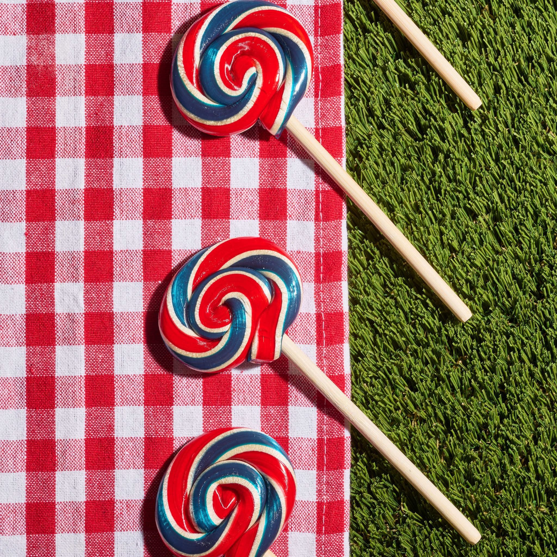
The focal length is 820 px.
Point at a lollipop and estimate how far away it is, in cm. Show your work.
Location: (254, 328)
Endpoints: (185, 264), (479, 536)
Apparent size = √((479 − 185)² + (536 − 264)²) = 401 px
Physical size ≈ 15.1 cm
Distance = focal length × physical size / apparent size = 820 × 15.1 / 401 = 30.9 cm
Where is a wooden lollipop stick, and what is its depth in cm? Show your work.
Location: (381, 443)
Endpoints: (282, 338), (478, 540)
Apparent size = √((478 − 282)² + (540 − 338)²) = 281 px
Physical size ≈ 11.0 cm
Distance = focal length × physical size / apparent size = 820 × 11.0 / 281 = 32.1 cm
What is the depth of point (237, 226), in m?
0.329
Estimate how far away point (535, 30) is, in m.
0.341
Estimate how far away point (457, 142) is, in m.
0.340
